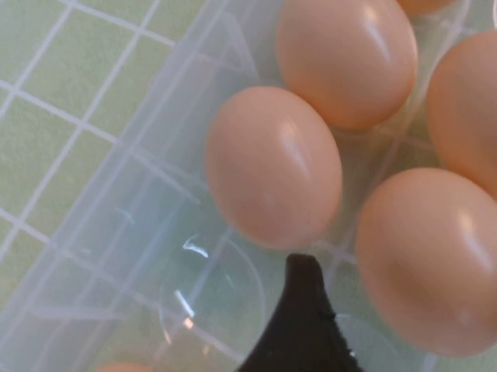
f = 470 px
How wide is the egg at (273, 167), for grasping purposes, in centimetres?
roughly 4.1 cm
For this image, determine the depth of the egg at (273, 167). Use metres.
roughly 0.134 m
